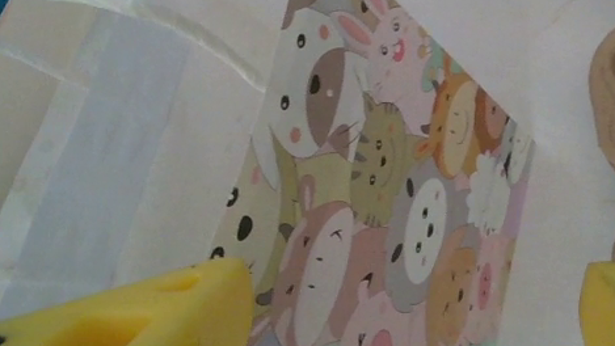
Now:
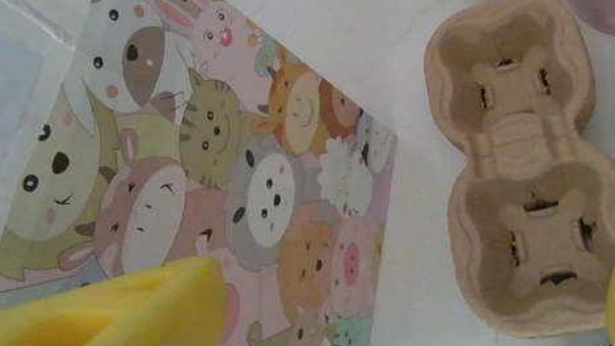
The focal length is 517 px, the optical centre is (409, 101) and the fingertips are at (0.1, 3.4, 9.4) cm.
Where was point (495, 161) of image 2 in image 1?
out of view
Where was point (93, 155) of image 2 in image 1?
[275, 212]
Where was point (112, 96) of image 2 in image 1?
[295, 140]
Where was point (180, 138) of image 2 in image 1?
[352, 176]
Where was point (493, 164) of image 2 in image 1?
out of view
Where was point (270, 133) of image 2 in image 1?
[430, 156]
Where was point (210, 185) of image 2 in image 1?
[373, 224]
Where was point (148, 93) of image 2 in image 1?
[327, 130]
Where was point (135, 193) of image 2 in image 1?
[309, 247]
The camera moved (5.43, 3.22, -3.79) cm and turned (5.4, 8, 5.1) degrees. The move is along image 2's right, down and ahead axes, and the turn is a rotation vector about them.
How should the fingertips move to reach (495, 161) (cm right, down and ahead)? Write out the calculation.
Same point in image 1: out of view, so can't triangulate
Depth ~ 31.4 cm
Right of the camera = (x - centre x) * depth / focal length = (495 - 409) * 31.4 / 517 = 5.2 cm
Down from the camera = (y - centre y) * depth / focal length = (161 - 101) * 31.4 / 517 = 3.6 cm
Offset = (right, down, depth) - fingertips = (5.2, 3.6, 31.4) - (0.1, 3.4, 9.4) = (5.1, 0.2, 22.0) cm
Would closing now pinch that exact spot? no
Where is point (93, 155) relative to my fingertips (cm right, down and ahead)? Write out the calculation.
Same point in image 1: (275, 212)
Lens distortion: small
Without the rotation = (275, 212) rotated by (-5.4, -8, -5.1) degrees = (203, 287)
Disparity in y = 287 - 155 = 132 px
Pixels from centre = 287 - 101 = 186 px
Depth = (focal length * move down - pixels from centre * move ahead) / disparity = (517 * 3.22 - 186 * (-3.79)) / 132 = (1664.74 - (-704.94)) / 132 = 2369.68 / 132 = 18.0 cm
Right of the camera = (x - centre x) * depth / focal length = (93 - 409) * 18.0 / 517 = -11.0 cm
Down from the camera = (y - centre y) * depth / focal length = (155 - 101) * 18.0 / 517 = 1.9 cm
Offset = (right, down, depth) - fingertips = (-11.0, 1.9, 18.0) - (0.1, 3.4, 9.4) = (-11.1, -1.5, 8.6) cm
Would closing now pinch that exact spot? no
